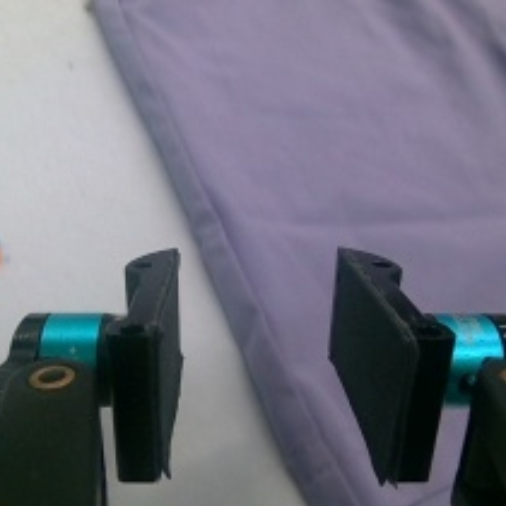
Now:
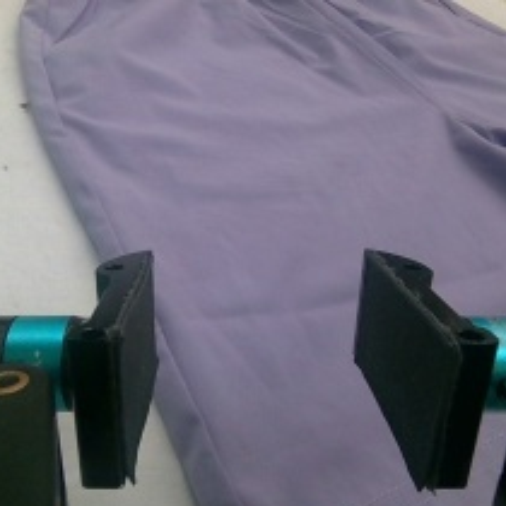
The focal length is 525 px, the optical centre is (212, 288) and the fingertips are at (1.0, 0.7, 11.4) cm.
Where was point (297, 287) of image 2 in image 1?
[348, 205]
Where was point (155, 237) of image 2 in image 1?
[216, 142]
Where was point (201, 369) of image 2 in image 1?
[261, 263]
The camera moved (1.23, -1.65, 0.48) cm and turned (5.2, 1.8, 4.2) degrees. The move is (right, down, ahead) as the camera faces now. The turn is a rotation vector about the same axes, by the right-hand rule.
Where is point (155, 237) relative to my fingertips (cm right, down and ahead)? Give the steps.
Match in image 1: (216, 142)
Lens distortion: small
Without the rotation = (216, 142) rotated by (-5.2, -1.8, -4.2) degrees = (191, 193)
Shift in y = 193 - 237 = -44 px
Pixels from centre = 193 - 288 = -95 px
Depth = (focal length * move down - pixels from centre * move ahead) / shift = (525 * (-1.65) - (-95) * 0.48) / (-44) = (-866.25 - (-45.6)) / (-44) = -820.65 / (-44) = 18.7 cm
Right of the camera = (x - centre x) * depth / focal length = (155 - 212) * 18.7 / 525 = -2.0 cm
Down from the camera = (y - centre y) * depth / focal length = (237 - 288) * 18.7 / 525 = -1.8 cm
Offset = (right, down, depth) - fingertips = (-2.0, -1.8, 18.7) - (1.0, 0.7, 11.4) = (-3.0, -2.5, 7.3) cm
Would the fingertips close on that exact spot? no
